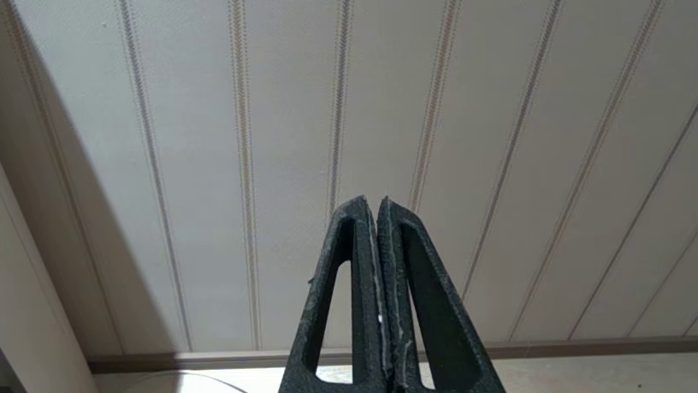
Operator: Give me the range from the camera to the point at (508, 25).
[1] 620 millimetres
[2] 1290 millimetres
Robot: [1] 620 millimetres
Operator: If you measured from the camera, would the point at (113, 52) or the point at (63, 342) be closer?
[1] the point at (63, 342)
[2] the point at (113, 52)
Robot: [2] the point at (113, 52)
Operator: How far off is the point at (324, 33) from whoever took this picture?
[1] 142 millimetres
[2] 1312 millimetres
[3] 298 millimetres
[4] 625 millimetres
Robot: [4] 625 millimetres
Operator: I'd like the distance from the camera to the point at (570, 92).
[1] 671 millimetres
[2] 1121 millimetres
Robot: [1] 671 millimetres
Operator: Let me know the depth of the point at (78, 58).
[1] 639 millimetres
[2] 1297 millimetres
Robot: [1] 639 millimetres
